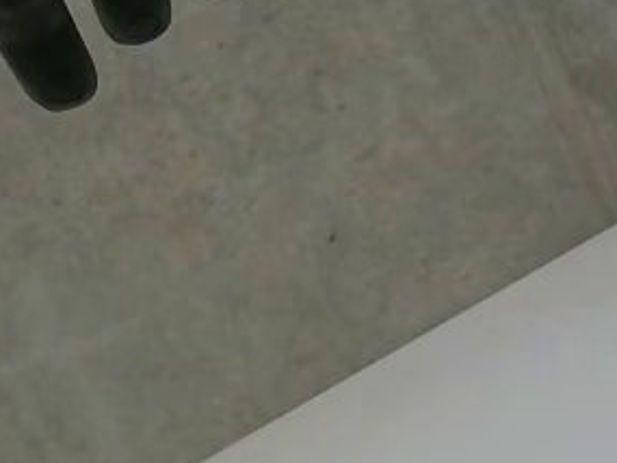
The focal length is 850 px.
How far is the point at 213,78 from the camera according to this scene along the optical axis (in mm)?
635

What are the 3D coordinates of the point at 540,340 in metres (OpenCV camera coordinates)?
(0.147, 0.069, 0.526)

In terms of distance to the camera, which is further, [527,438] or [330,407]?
[330,407]

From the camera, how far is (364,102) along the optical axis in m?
0.642

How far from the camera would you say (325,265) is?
25.52 inches

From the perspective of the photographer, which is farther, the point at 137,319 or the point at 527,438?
the point at 137,319

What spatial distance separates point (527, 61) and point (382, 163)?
136 mm

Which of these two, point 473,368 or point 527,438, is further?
point 473,368

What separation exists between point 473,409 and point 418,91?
0.261 m

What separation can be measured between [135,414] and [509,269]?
1.010ft

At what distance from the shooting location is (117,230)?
0.639m

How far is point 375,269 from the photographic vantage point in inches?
25.60

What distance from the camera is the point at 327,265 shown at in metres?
0.648

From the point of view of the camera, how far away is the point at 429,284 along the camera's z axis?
0.653 metres

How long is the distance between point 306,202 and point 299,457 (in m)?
0.192

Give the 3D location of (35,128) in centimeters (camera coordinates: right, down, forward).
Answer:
(-19.1, -7.1, 63.1)

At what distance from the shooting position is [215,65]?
24.98 inches

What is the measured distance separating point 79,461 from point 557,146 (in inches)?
17.26

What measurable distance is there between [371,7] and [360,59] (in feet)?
0.125

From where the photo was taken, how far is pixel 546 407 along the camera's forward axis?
0.443m

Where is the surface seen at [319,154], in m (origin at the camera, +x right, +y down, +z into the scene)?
(0.009, -0.056, 0.643)
